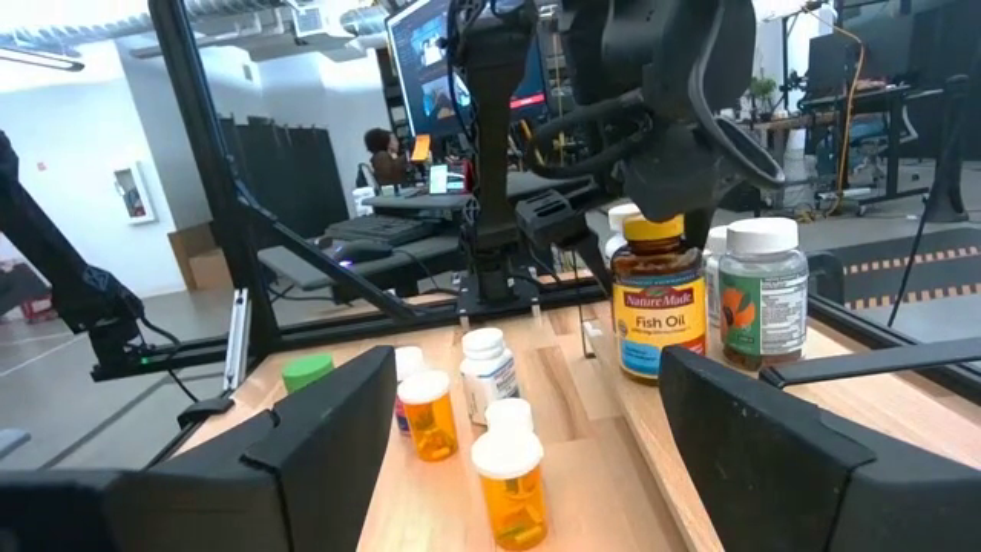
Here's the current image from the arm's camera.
Query: Measure the gap from the fingertips to the amber bottle at column 656, row 313. [inches] Round it. Just the number.
Result: 12
